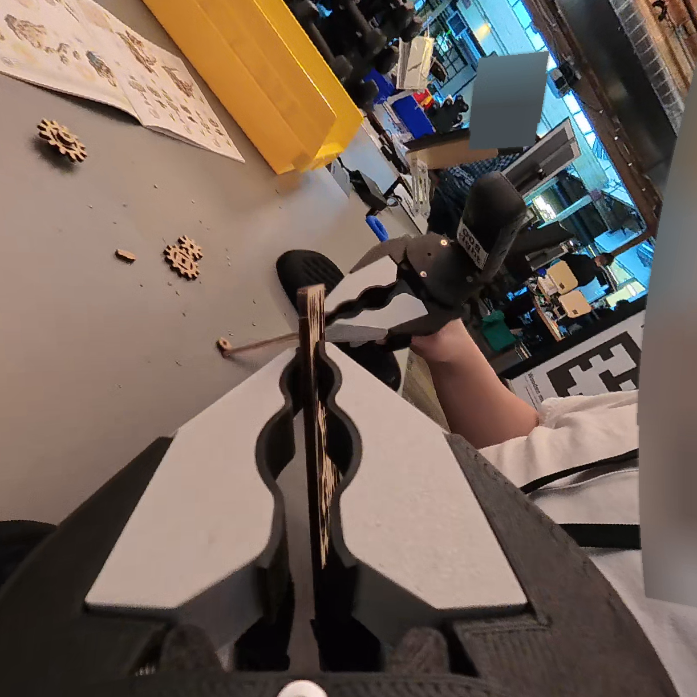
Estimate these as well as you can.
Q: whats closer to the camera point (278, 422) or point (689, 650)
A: Point (278, 422).
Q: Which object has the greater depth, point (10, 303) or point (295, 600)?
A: Point (295, 600).
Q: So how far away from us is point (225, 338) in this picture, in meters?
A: Around 0.329m.
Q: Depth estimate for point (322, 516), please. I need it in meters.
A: Around 0.137m.
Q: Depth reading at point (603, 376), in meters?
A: Around 0.865m.
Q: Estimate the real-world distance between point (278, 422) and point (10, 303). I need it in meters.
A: Around 0.185m.
